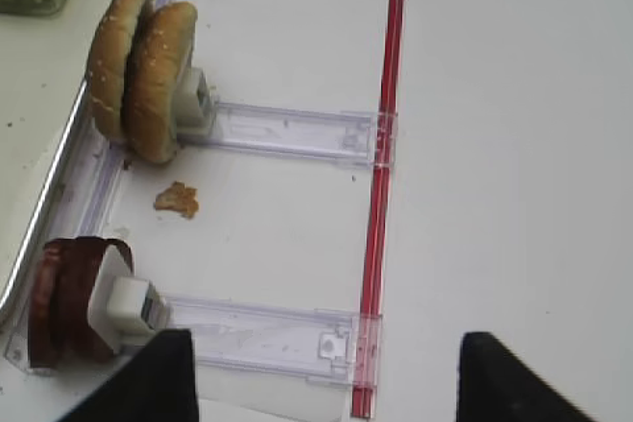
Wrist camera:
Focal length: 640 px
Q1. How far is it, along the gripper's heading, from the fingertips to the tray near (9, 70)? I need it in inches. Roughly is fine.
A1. approx. 13 inches

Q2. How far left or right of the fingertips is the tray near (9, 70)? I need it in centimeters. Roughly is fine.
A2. left: 20 centimeters

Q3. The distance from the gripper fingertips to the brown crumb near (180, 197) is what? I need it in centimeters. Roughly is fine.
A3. approx. 28 centimeters

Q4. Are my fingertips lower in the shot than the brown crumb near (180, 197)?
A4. yes

